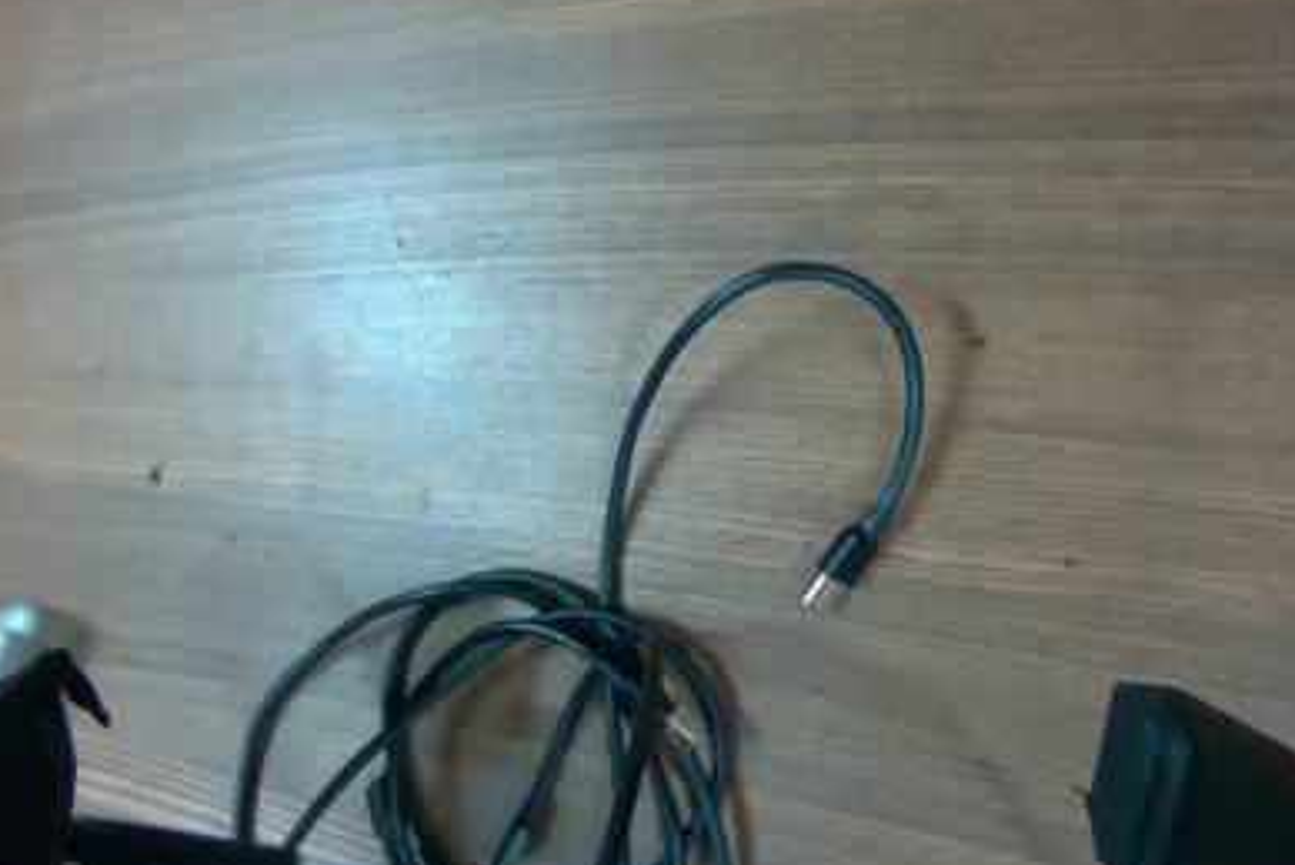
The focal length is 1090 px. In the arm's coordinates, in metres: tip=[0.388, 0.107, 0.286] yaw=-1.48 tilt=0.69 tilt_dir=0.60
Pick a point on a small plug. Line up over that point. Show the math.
Small plug: at (852, 552)
Where the gripper would land: (932, 569)
Error right in the image ~ -0.027 m
Error up in the image ~ 0.005 m
Image right, in the arm's axes = (cos(yaw), sin(yaw)) = (cos(-1.48), sin(-1.48)) = (0.091, -0.996)
Image up, in the arm's axes = (-sin(yaw), cos(yaw)) = (0.996, 0.091)
Move = error right * image right + error up * image up = -0.027 * (0.091, -0.996) + 0.005 * (0.996, 0.091) = (0.003, 0.027) m
Target = tip + move = (0.388, 0.107) + (0.003, 0.027) = (0.391, 0.134) m
Distance to move = sqrt(0.003**2 + 0.027**2) = 0.027 m
Lined up before the move (within 0.02 m)? 0.027 >= 0.02, so no
